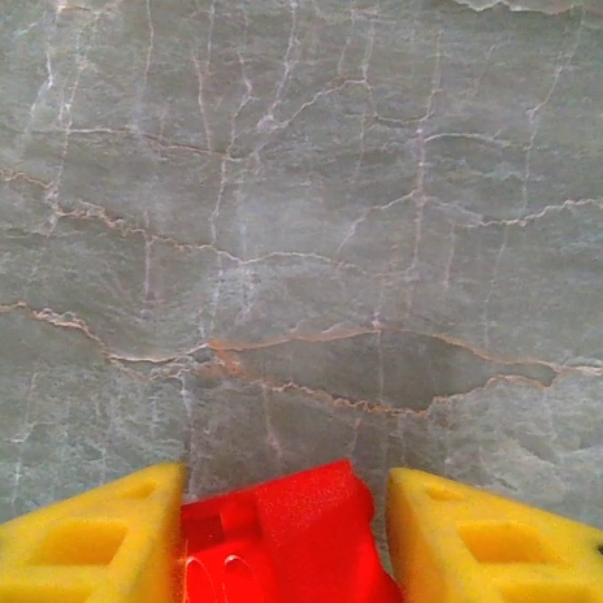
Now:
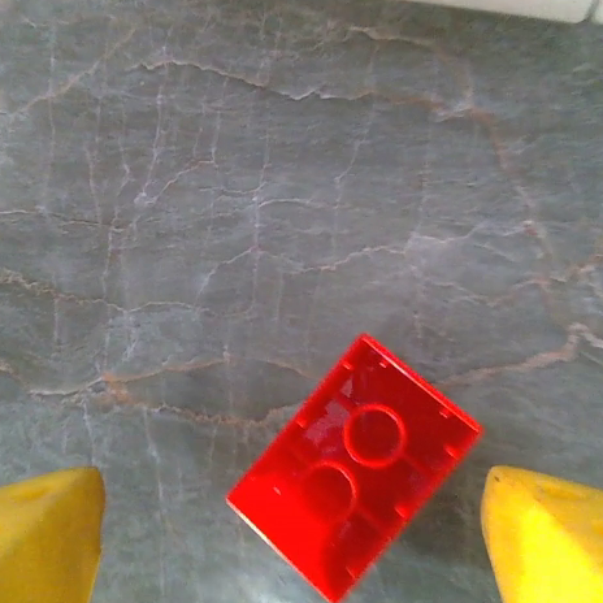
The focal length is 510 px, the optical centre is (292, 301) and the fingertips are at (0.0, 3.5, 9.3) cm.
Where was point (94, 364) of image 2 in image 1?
[197, 326]
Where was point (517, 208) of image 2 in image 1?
out of view
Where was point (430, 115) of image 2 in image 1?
out of view
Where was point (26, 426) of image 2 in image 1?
[103, 400]
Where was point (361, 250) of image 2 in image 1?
[562, 202]
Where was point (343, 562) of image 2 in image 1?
out of view
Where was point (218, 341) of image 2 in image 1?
[367, 306]
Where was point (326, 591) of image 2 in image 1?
out of view
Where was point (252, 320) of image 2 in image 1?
[413, 282]
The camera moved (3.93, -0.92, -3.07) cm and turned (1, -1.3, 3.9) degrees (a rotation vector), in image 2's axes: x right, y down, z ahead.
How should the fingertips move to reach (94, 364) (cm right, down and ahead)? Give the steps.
In image 1: (197, 326)
Lens distortion: small
Without the rotation = (197, 326) rotated by (-1, 1.3, -3.9) degrees = (211, 341)
Shift in x = 211 − 94 = 117 px
Pixels from centre = 211 − 292 = -81 px
Depth = (focal length × move right − pixels from centre × move ahead) / shift = (510 × 3.93 − (-81) × (-3.07)) / 117 = (2004.3 − 248.67) / 117 = 1755.63 / 117 = 15.0 cm
Right of the camera = (x − centre x) × depth / focal length = (94 − 292) × 15.0 / 510 = -5.8 cm
Down from the camera = (y − centre y) × depth / focal length = (364 − 301) × 15.0 / 510 = 1.9 cm
From the fingertips = (right, down, depth) − fingertips = (-5.8, 1.9, 15.0) − (0.0, 3.5, 9.3) = (-5.8, -1.6, 5.7) cm
Would closing now pinch that exact spot? no
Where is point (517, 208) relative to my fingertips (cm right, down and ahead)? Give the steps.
In image 1: out of view, so can't triangulate
Depth by eye ≈ 12.9 cm
Right of the camera = (x − centre x) × depth / focal length = (517 − 292) × 12.9 / 510 = 5.7 cm
Down from the camera = (y − centre y) × depth / focal length = (208 − 301) × 12.9 / 510 = -2.4 cm
From the fingertips = (right, down, depth) − fingertips = (5.7, -2.4, 12.9) − (0.0, 3.5, 9.3) = (5.7, -5.9, 3.6) cm
Would closing now pinch that exact spot? no
